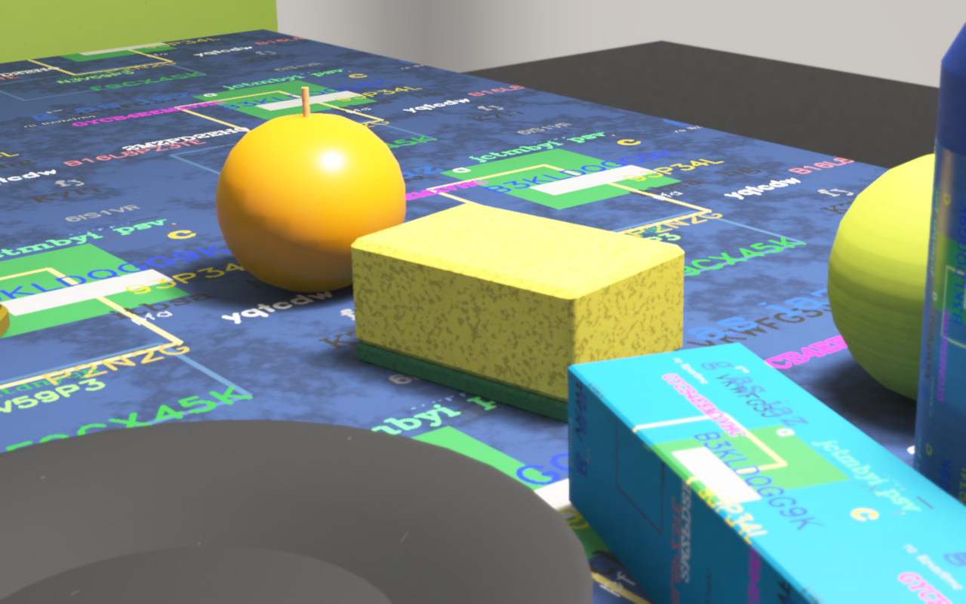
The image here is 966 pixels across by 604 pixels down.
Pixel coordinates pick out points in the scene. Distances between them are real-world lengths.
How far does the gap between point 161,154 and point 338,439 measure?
1.358ft

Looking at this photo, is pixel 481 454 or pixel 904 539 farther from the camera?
pixel 481 454

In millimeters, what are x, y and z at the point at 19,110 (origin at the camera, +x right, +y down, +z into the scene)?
(-256, -106, 888)

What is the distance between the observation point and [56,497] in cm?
38.3

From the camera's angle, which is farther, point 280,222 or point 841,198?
point 841,198

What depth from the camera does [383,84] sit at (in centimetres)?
93.8

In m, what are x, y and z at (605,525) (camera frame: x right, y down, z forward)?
(0.029, 0.053, 0.379)

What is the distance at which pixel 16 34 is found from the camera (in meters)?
1.036

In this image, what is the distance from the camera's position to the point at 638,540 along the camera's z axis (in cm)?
35.9

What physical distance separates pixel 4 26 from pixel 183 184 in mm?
374

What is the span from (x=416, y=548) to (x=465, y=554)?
0.014 meters

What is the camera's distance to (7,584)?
35.9 cm

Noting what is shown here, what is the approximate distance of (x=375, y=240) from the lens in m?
0.489

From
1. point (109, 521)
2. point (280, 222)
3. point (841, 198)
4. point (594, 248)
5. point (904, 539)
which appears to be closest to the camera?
point (904, 539)

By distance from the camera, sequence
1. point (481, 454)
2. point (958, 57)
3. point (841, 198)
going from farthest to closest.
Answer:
point (841, 198)
point (481, 454)
point (958, 57)

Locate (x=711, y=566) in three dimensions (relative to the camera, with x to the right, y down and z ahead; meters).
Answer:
(0.046, 0.053, 0.321)

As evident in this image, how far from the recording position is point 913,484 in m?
0.323

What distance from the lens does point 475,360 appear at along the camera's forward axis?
0.468 m

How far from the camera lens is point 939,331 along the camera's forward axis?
13.58 inches

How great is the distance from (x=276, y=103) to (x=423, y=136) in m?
0.123

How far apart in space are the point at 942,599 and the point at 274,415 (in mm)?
232

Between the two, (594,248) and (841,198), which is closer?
(594,248)

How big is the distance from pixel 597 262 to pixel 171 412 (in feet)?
0.429
